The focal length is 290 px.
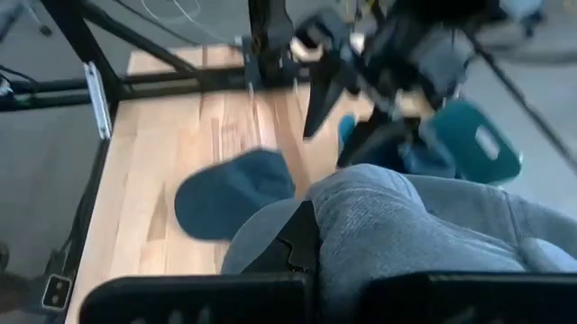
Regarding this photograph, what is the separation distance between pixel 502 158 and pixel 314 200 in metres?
0.508

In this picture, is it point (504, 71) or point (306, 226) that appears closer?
point (306, 226)

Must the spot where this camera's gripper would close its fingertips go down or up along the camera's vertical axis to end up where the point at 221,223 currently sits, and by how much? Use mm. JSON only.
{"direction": "down", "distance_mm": 82}

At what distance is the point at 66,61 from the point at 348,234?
8.930ft

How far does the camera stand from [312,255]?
66 millimetres

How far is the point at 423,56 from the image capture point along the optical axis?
0.778 ft

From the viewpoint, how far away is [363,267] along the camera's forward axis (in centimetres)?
6.1

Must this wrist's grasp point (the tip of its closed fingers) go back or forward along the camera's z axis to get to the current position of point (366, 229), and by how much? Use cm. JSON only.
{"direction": "back", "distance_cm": 3.4}

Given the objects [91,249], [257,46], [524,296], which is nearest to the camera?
[524,296]

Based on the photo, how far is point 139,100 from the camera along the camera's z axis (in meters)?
0.683

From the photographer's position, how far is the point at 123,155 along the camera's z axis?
23.38 inches

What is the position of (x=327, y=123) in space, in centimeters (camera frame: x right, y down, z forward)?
(7.4, -8.8, 65.6)

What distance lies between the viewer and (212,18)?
2504mm

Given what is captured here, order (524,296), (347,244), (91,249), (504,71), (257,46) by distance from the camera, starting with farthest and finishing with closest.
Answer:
1. (504,71)
2. (257,46)
3. (91,249)
4. (347,244)
5. (524,296)

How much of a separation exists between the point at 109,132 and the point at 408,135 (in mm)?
606

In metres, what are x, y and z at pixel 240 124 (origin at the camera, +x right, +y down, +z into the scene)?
(-0.121, -0.085, 0.648)

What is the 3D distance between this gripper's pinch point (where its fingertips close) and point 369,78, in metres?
0.209

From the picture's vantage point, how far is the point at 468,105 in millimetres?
526

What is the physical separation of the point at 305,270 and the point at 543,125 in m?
2.384

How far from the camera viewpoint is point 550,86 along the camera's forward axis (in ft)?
6.657

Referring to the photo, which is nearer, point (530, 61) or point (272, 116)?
point (272, 116)

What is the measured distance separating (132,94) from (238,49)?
0.294m

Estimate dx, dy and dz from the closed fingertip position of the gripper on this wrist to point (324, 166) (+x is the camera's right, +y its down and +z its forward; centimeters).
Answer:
(4.9, -1.0, 48.0)

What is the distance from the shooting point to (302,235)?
0.076 metres

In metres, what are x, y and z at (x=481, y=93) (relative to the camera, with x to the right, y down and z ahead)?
(1.287, -0.480, 1.991)

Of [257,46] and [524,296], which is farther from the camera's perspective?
[257,46]

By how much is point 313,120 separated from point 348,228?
20.5 centimetres
